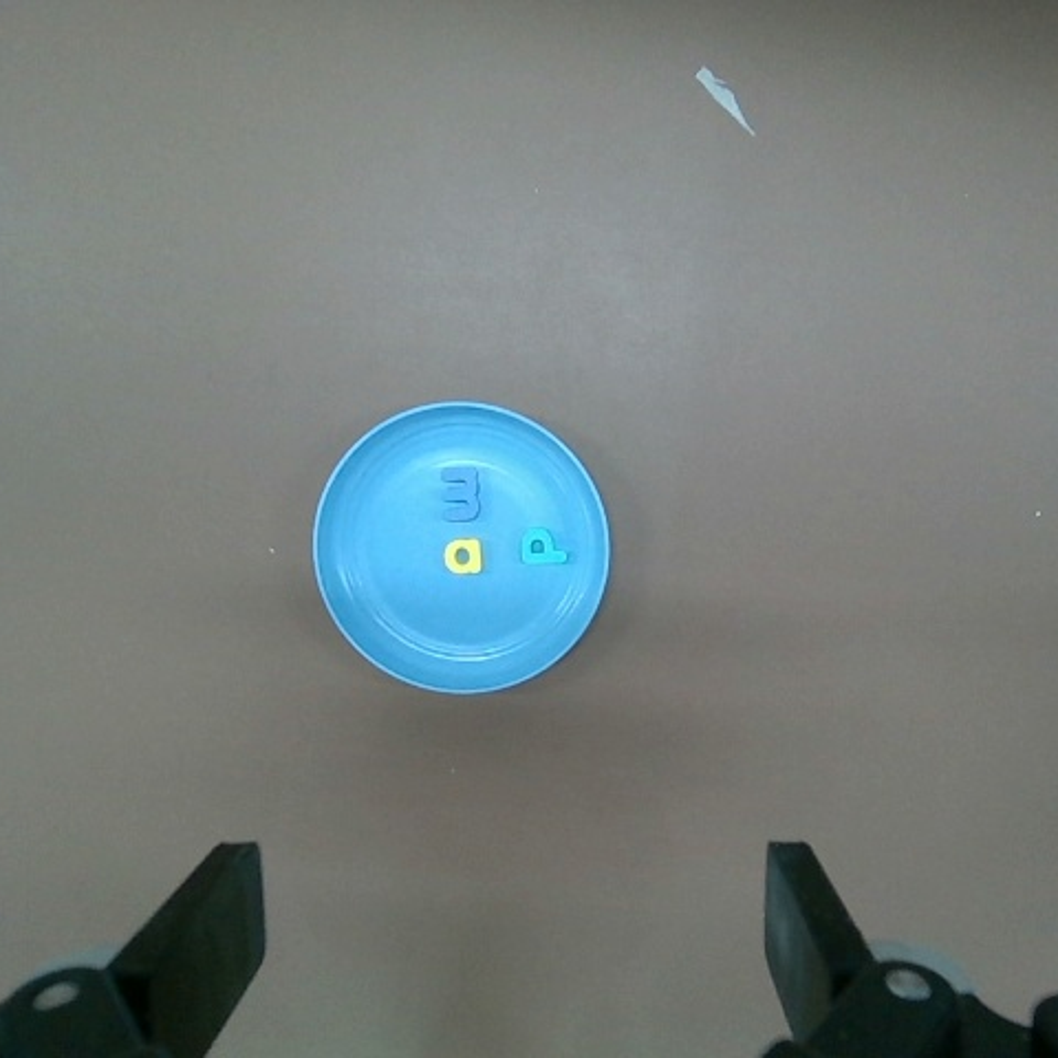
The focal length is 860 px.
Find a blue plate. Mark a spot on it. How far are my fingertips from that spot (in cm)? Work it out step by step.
Where the fingertips would meet: pixel (517, 861), depth ≈ 16.4 cm
Blue plate: pixel (459, 523), depth ≈ 58.5 cm
Ahead = object depth - fingertip depth = 58.5 - 16.4 = 42.1 cm
Right of the fingertips ≈ -6.6 cm
Down from the fingertips ≈ -7.3 cm
Total distance = √(ahead² + right² + down²) = √(42.1² + (-6.6)² + (-7.3)²) = 43.2 cm
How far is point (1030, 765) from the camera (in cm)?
62.7
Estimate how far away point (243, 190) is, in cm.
56.0
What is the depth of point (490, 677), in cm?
58.6
